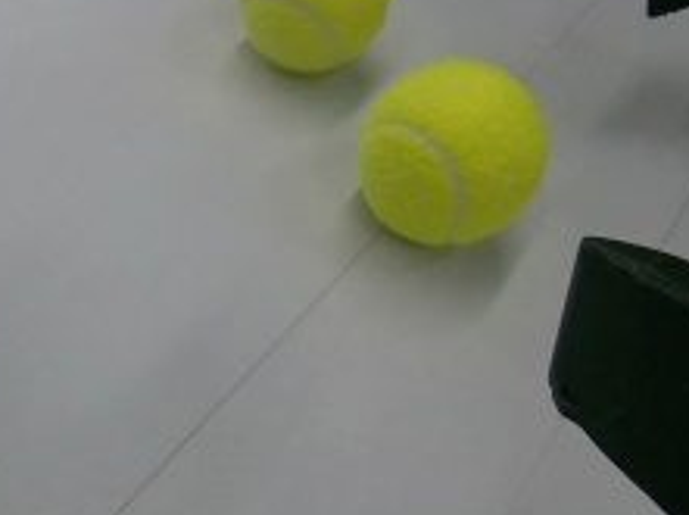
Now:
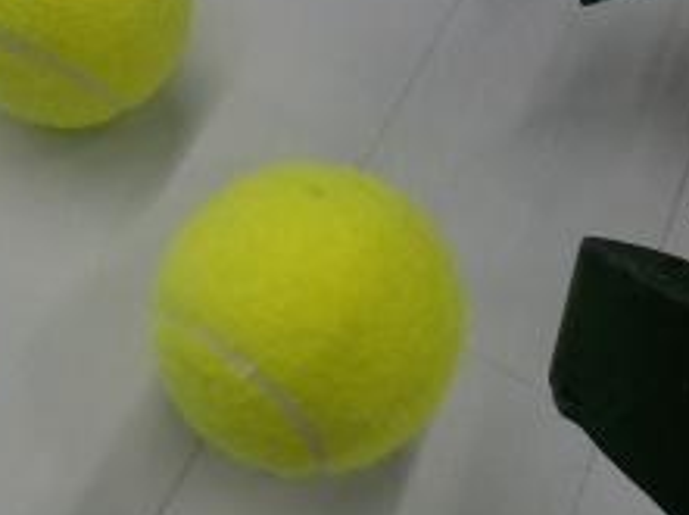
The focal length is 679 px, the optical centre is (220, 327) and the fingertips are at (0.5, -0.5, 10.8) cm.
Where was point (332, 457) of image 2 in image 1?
[465, 203]
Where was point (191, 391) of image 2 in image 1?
[385, 163]
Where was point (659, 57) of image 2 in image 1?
out of view
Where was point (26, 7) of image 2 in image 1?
out of view
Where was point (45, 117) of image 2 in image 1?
[292, 58]
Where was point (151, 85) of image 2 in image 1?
[362, 44]
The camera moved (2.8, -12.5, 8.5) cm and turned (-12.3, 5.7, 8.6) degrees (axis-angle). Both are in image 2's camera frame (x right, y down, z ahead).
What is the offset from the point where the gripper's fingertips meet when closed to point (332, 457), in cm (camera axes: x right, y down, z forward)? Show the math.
Same point in image 1: (465, 203)
Lens distortion: small
With the camera's turn undone = (465, 203) rotated by (12.3, -5.7, -8.6) degrees = (372, 18)
Shift in y = 18 − 457 = -439 px
Pixels from centre = 18 − 327 = -309 px
Depth = (focal length × move down − pixels from centre × move ahead) / shift = (679 × (-12.5) − (-309) × 8.5) / (-439) = (-8487.5 − (-2626.5)) / (-439) = -5861 / (-439) = 13.4 cm
Right of the camera = (x − centre x) × depth / focal length = (332 − 220) × 13.4 / 679 = 2.2 cm
Down from the camera = (y − centre y) × depth / focal length = (457 − 327) × 13.4 / 679 = 2.6 cm
Offset = (right, down, depth) − fingertips = (2.2, 2.6, 13.4) − (0.5, -0.5, 10.8) = (1.7, 3.1, 2.6) cm
Would the fingertips close on that exact spot? no
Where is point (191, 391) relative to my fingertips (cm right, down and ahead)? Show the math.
Same point in image 1: (385, 163)
Lens distortion: small
With the camera's turn undone = (385, 163) rotated by (12.3, -5.7, -8.6) degrees = (286, -17)
Shift in y = -17 − 391 = -408 px
Pixels from centre = -17 − 327 = -344 px
Depth = (focal length × move down − pixels from centre × move ahead) / shift = (679 × (-12.5) − (-344) × 8.5) / (-408) = (-8487.5 − (-2924)) / (-408) = -5563.5 / (-408) = 13.6 cm
Right of the camera = (x − centre x) × depth / focal length = (191 − 220) × 13.6 / 679 = -0.6 cm
Down from the camera = (y − centre y) × depth / focal length = (391 − 327) × 13.6 / 679 = 1.3 cm
Offset = (right, down, depth) − fingertips = (-0.6, 1.3, 13.6) − (0.5, -0.5, 10.8) = (-1.1, 1.8, 2.8) cm
Would the fingertips close on that exact spot? no
